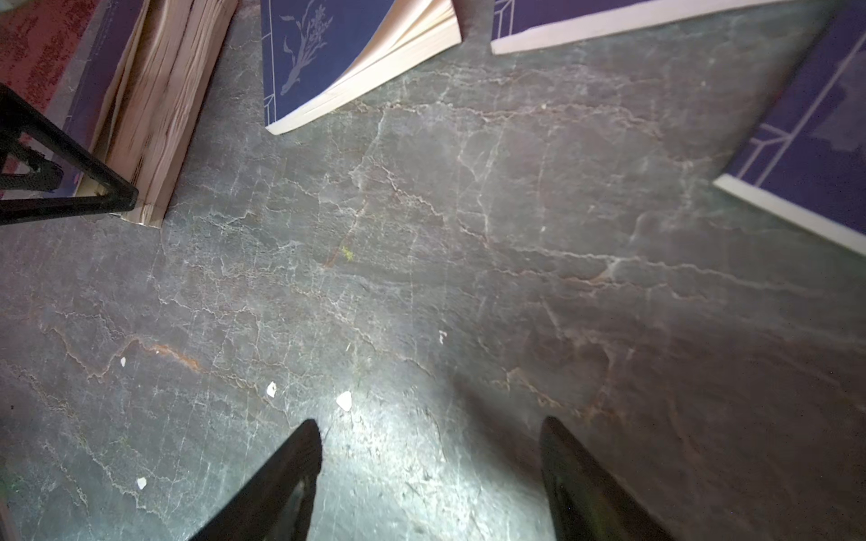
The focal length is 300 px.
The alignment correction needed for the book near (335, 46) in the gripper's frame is 2.2 in left and 4.6 in up.
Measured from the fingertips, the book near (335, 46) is 7.8 in away.
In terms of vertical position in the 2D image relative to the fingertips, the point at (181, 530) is further down.
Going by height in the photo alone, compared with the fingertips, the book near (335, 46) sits higher.
